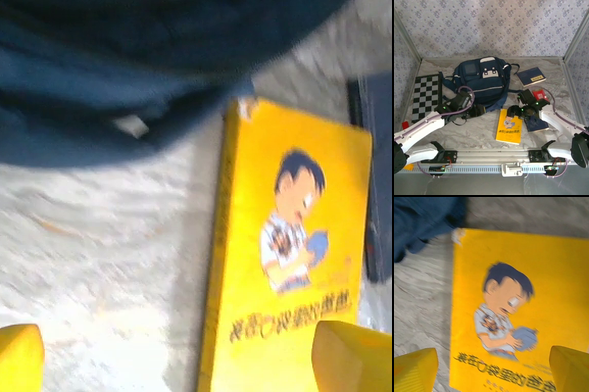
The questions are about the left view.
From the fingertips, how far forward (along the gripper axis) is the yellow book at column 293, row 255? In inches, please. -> 6.8in.
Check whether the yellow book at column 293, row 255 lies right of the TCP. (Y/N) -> Y.
